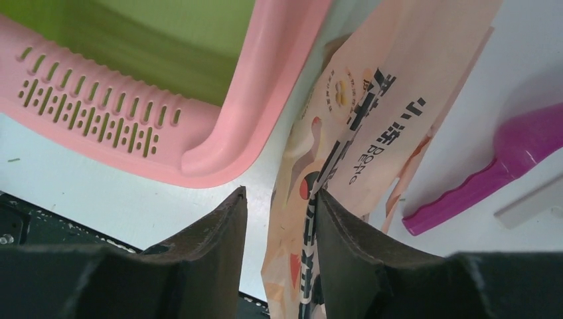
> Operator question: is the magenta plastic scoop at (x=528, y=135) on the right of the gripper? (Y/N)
Y.
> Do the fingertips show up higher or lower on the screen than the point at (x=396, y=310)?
Higher.
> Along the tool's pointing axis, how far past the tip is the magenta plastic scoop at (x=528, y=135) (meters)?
0.093 meters.
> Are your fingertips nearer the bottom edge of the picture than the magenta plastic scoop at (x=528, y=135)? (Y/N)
Y.
